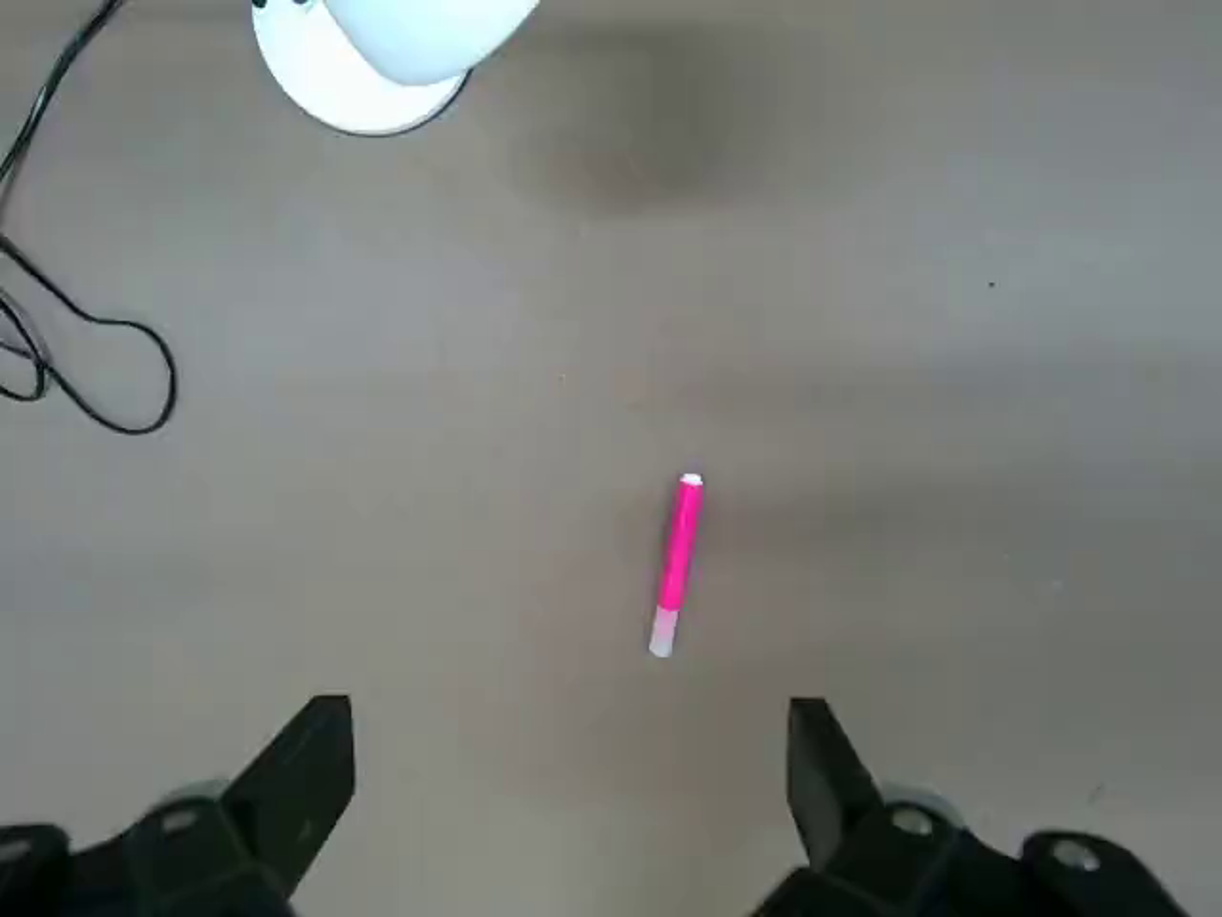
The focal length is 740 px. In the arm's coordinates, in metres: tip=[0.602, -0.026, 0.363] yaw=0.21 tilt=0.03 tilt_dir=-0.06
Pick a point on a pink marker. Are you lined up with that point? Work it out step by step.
Pink marker: pixel (690, 495)
Going straight down, the gripper lands at: (595, 471)
Offset right in the image ≈ 0.065 m
Offset up in the image ≈ -0.016 m
Image right, in the arm's axes = (cos(yaw), sin(yaw)) = (cos(0.21), sin(0.21)) = (0.978, 0.208)
Image up, in the arm's axes = (-sin(yaw), cos(yaw)) = (-0.208, 0.978)
Move = offset right × image right + offset up × image up = 0.065 × (0.978, 0.208) + (-0.016) × (-0.208, 0.978) = (0.067, -0.002) m
Goal = tip + move = (0.602, -0.026) + (0.067, -0.002) = (0.669, -0.028) m
Length of the move = √(0.067² + (-0.002)²) = 0.067 m
Lined up (within 0.02 m)? 0.067 ≥ 0.02, so no
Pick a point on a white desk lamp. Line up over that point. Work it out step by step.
White desk lamp: pixel (396, 58)
Going straight down, the gripper lands at: (595, 471)
Offset right in the image ≈ -0.058 m
Offset up in the image ≈ 0.169 m
Image right, in the arm's axes = (cos(yaw), sin(yaw)) = (cos(0.21), sin(0.21)) = (0.978, 0.208)
Image up, in the arm's axes = (-sin(yaw), cos(yaw)) = (-0.208, 0.978)
Move = offset right × image right + offset up × image up = -0.058 × (0.978, 0.208) + 0.169 × (-0.208, 0.978) = (-0.092, 0.153) m
Goal = tip + move = (0.602, -0.026) + (-0.092, 0.153) = (0.510, 0.127) m
Length of the move = √((-0.092)² + 0.153²) = 0.179 m
Already lined up (within 0.02 m)? 0.179 ≥ 0.02, so no
